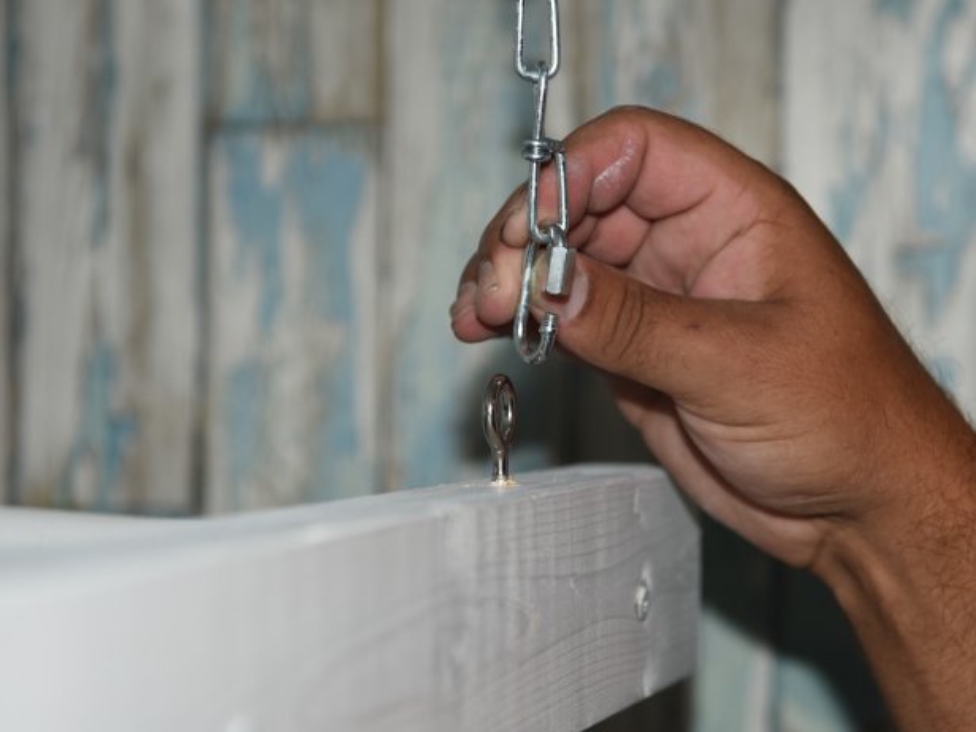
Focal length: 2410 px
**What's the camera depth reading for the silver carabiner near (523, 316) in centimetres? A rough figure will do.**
about 68 cm

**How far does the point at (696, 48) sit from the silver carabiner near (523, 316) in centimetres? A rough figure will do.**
about 31 cm

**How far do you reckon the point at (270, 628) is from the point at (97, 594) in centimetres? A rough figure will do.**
about 5 cm

